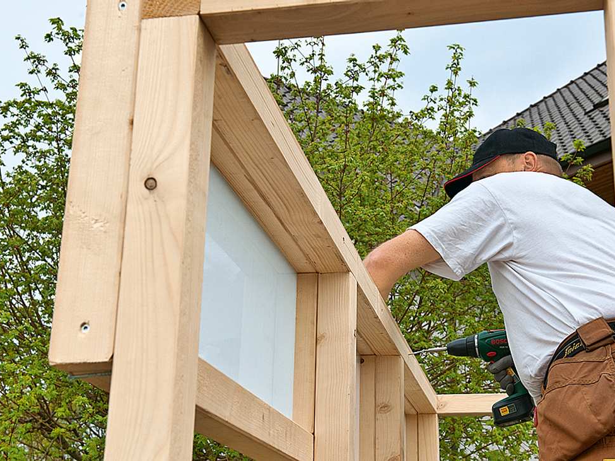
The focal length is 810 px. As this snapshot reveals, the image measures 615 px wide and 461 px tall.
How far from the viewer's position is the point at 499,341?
9.03 ft

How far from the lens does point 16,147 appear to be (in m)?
5.14

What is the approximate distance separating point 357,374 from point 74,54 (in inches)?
131

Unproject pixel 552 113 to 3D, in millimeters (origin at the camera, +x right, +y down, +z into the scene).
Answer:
(3028, -1444, 10064)

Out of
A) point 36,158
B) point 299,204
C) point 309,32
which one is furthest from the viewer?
point 36,158

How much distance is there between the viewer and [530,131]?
2.39 meters

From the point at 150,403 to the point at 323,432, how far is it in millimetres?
1149

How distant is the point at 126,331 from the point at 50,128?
4472 mm

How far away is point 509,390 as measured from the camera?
106 inches

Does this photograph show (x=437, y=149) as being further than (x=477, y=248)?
Yes

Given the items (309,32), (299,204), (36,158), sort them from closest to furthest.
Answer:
(309,32) < (299,204) < (36,158)

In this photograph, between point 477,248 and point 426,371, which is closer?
point 477,248

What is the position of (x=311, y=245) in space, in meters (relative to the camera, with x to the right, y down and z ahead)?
(0.01, 0.04, 2.10)

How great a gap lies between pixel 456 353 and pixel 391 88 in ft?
10.8

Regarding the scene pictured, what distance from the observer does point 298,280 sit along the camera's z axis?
7.45ft

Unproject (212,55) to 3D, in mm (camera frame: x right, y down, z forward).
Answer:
(-148, -274, 1266)

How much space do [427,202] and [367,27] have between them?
15.1 feet

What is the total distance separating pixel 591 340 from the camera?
71.0 inches

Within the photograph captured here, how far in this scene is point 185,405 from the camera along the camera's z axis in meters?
1.07

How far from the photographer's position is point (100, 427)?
4636mm

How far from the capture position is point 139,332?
1063 millimetres

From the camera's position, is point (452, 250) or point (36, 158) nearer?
point (452, 250)

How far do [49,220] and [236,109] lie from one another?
3.70 meters
